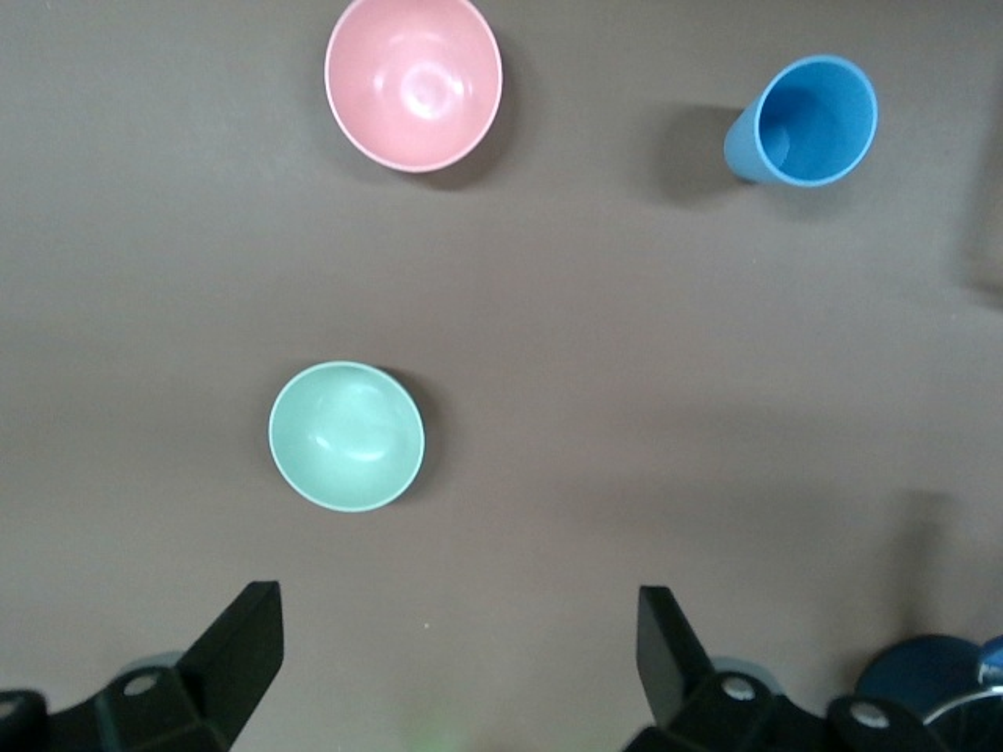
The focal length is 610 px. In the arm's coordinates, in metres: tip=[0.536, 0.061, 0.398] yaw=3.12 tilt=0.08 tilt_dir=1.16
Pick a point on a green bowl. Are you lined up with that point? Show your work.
Green bowl: pixel (347, 434)
Where the gripper would land: (503, 359)
Error right in the image ≈ -0.148 m
Error up in the image ≈ -0.070 m
Image right, in the arm's axes = (cos(yaw), sin(yaw)) = (cos(3.12), sin(3.12)) = (-1.000, 0.022)
Image up, in the arm's axes = (-sin(yaw), cos(yaw)) = (-0.022, -1.000)
Move = error right · image right + error up · image up = -0.148 · (-1.000, 0.022) + (-0.070) · (-0.022, -1.000) = (0.150, 0.067) m
Goal = tip + move = (0.536, 0.061) + (0.150, 0.067) = (0.686, 0.128) m
Length of the move = √(0.150² + 0.067²) = 0.164 m
Lined up (within 0.02 m)? 0.164 ≥ 0.02, so no
